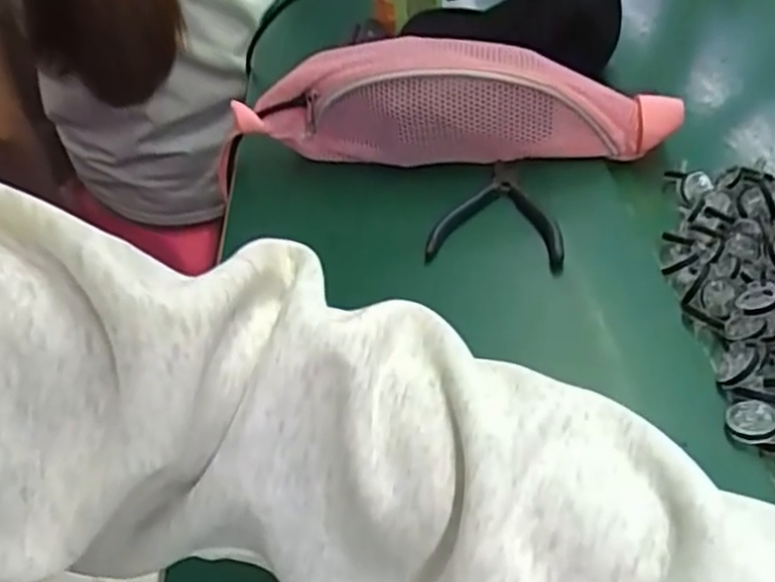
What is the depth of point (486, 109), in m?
0.531
